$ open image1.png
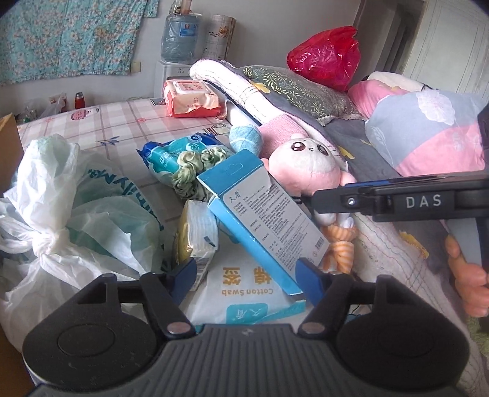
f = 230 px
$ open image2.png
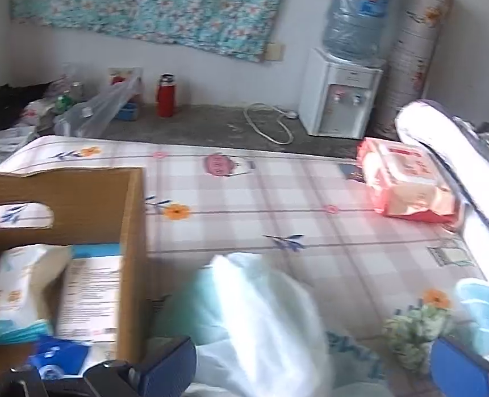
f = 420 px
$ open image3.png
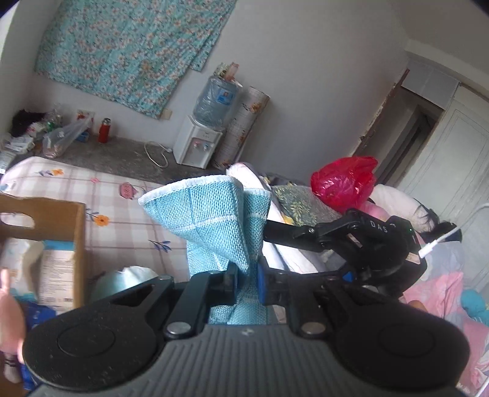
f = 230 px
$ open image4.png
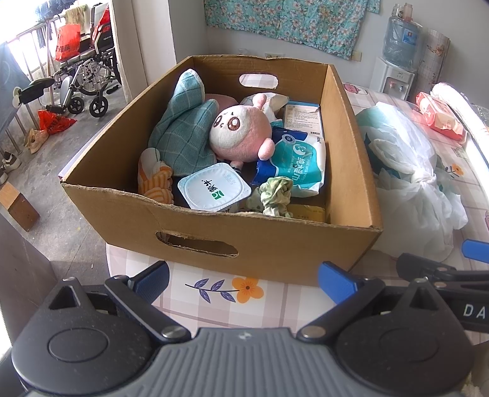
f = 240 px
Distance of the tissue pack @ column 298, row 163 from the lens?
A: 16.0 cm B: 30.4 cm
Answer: B
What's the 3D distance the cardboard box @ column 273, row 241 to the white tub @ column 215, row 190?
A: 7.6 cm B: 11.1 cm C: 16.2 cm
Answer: B
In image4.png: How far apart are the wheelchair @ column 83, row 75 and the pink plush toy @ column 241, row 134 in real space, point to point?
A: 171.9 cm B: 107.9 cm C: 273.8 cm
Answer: A
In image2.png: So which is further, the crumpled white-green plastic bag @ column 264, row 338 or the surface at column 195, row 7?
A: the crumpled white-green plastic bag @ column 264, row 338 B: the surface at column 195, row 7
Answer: B
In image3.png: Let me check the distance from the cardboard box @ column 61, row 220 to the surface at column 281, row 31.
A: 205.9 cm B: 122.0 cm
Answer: A
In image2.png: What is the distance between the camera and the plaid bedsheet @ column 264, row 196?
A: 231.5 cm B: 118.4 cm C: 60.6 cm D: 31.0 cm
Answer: C
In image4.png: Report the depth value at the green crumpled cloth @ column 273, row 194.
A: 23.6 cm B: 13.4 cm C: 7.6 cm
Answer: A
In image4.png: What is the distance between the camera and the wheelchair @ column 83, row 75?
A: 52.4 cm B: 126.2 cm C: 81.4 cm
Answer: B
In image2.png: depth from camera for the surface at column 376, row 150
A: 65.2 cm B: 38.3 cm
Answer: A
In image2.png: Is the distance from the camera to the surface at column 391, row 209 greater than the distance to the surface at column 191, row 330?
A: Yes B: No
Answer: A
